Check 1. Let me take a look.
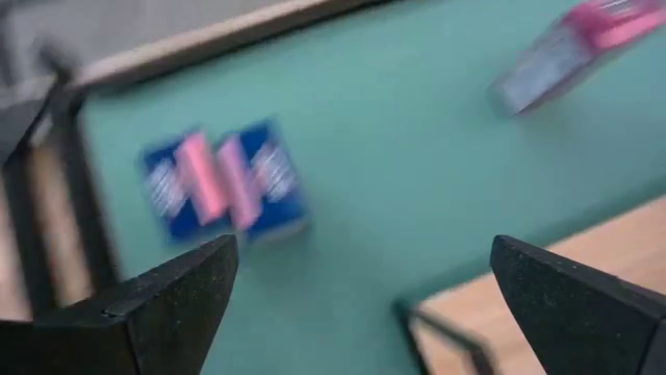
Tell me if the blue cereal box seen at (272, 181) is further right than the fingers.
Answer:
No
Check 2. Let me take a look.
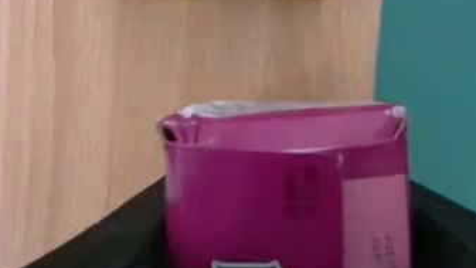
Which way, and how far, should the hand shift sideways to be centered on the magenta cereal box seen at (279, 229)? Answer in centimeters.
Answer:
0.4 cm left
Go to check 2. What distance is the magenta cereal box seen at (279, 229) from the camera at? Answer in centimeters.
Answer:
6.8 cm
